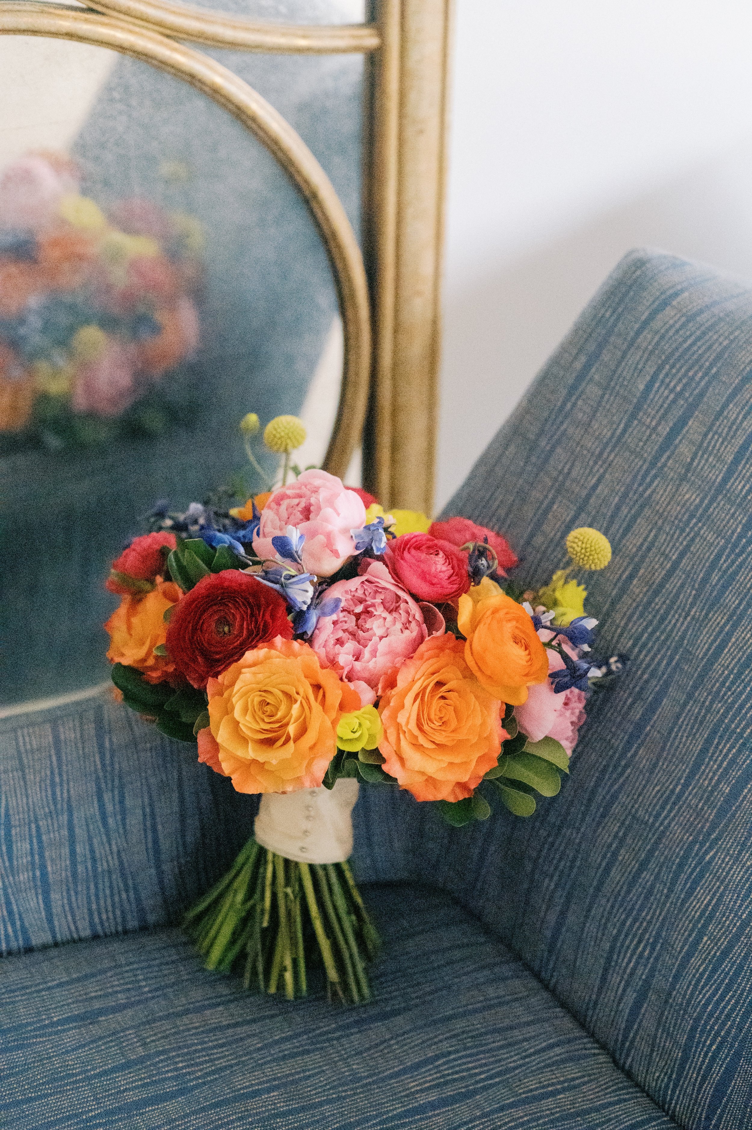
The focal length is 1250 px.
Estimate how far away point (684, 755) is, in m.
0.78
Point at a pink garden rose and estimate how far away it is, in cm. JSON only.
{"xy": [370, 628], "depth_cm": 70.9}
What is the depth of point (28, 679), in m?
1.06
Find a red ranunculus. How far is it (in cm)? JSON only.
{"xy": [223, 624], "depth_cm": 69.2}
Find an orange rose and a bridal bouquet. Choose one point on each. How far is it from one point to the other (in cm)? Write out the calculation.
Orange rose: pixel (439, 723), depth ≈ 68.8 cm
Bridal bouquet: pixel (345, 691), depth ≈ 69.3 cm
Gap in the image plane ≈ 5.4 cm
Depth gap = 69.3 - 68.8 = 0.5 cm
Distance = √(gap in the image plane² + depth gap²) = √(5.4² + 0.5²) = 5.4 cm
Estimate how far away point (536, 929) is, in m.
0.88
